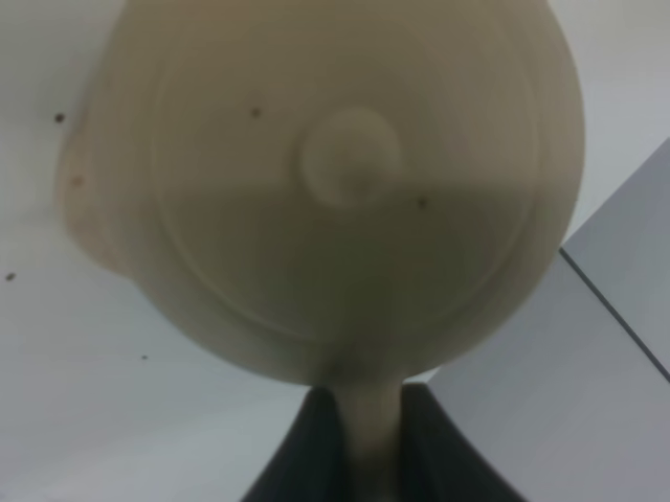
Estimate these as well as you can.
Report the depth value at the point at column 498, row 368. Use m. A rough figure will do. approx. 0.60 m
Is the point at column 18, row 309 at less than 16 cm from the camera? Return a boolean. false
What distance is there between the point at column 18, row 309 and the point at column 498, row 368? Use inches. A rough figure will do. approx. 18 in
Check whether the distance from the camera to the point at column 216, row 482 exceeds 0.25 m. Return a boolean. true
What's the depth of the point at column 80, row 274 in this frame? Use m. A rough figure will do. approx. 0.24 m
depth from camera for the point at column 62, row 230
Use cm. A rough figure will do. approx. 22 cm
